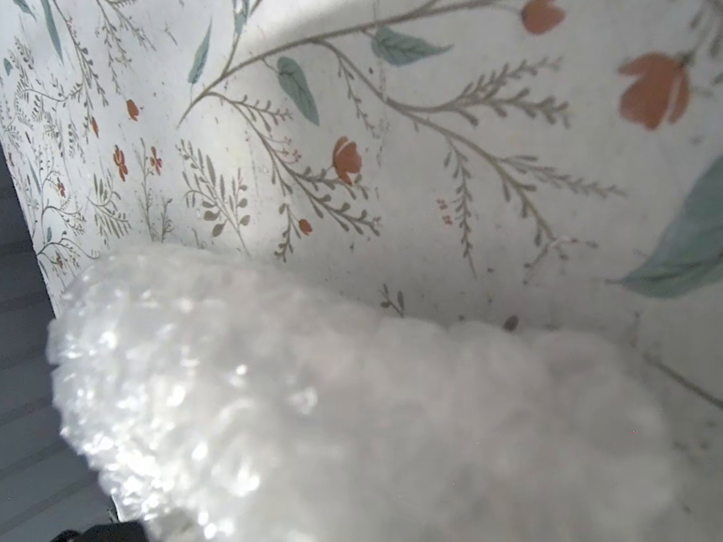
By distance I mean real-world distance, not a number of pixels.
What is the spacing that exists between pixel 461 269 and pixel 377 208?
0.098 ft

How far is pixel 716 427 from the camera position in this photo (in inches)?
2.98

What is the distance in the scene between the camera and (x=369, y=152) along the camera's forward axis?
4.70 inches

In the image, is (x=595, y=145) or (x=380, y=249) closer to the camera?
(x=595, y=145)

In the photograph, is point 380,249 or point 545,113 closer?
point 545,113

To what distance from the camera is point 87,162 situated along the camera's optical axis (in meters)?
0.28

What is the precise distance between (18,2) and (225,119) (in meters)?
0.24

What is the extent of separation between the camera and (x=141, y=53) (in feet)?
0.65

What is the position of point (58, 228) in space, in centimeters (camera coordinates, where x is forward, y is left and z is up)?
(37.2, 23.6, 3.2)

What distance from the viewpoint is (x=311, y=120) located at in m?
0.13

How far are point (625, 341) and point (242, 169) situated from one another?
0.14m

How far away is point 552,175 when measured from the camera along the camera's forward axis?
86 mm

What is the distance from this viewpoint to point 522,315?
0.322ft

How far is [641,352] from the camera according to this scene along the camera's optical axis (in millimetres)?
82

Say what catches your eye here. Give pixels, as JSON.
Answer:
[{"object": "wrap", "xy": [338, 450]}]

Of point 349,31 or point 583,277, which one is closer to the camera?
point 583,277

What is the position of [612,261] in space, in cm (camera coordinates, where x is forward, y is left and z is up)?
(8.1, -4.9, 0.2)

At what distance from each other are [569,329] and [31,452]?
641 millimetres
